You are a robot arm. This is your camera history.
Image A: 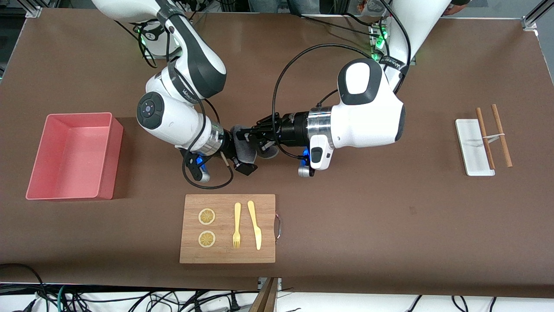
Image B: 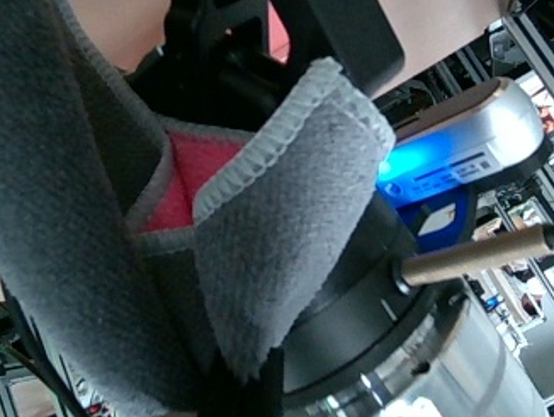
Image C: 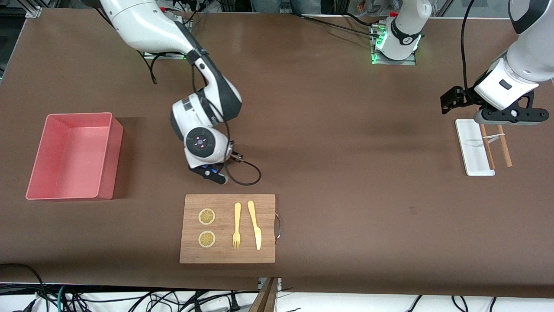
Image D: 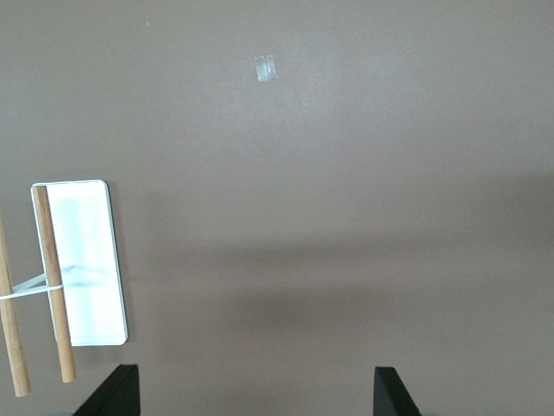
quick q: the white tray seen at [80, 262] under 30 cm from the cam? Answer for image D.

No

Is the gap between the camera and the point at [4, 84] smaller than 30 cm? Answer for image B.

Yes

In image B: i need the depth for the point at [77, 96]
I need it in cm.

15.2 cm

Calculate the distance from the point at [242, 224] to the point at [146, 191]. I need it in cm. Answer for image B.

4.7 cm

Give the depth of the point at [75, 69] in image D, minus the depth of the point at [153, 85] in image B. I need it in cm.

31.2 cm

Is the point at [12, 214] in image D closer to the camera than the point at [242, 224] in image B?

No

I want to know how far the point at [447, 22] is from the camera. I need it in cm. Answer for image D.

49.4 cm

